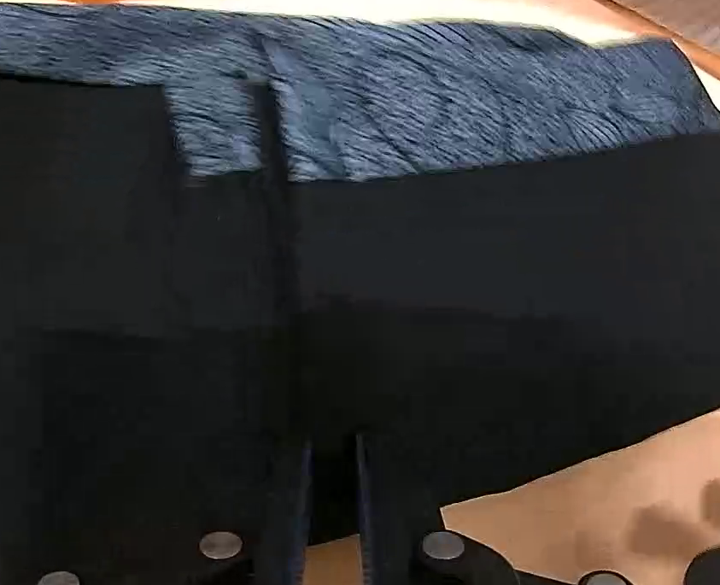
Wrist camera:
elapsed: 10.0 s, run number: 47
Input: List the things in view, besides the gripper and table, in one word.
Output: Fabric
Input: closer to camera: point [8, 365] or point [223, 18]?
Output: Point [8, 365].
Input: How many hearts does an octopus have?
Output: Three hearts
Input: Depth-wise, point [404, 344] or point [587, 543]: which comes first?
Output: Point [404, 344].
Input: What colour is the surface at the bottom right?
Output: The surface is light brown.
Input: distance from camera to the point seen at [159, 280]? In cm, please.
Output: 13.8 centimeters.
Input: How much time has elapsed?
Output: The elapsed time is 10.0 s.
Input: From where this photo was taken, how far away is point [61, 62]? In cm, please.
Output: 16.0 centimeters.
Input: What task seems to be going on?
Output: Handling or folding cloth
